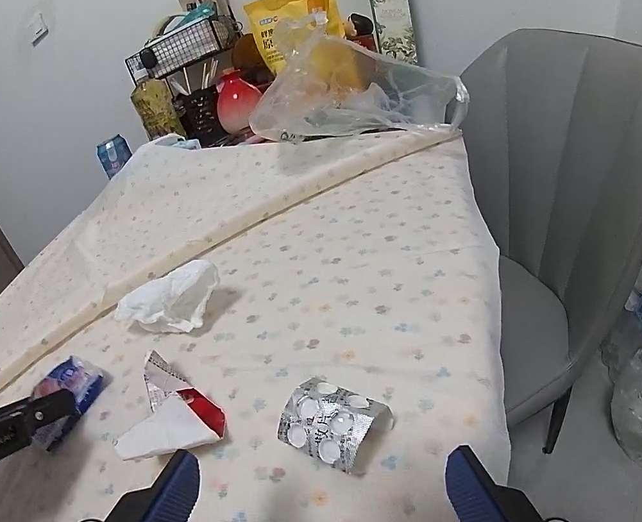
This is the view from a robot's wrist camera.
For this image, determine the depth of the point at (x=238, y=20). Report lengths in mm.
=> It's about 879 mm away.
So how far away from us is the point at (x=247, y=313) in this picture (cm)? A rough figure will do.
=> It's roughly 28 cm from the lens.
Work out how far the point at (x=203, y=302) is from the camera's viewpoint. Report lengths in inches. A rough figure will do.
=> Estimated at 10 in.
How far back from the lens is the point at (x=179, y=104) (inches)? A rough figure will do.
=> Depth: 34 in.
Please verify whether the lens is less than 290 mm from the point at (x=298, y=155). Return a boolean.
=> false
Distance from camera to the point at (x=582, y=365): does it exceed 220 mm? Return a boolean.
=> true
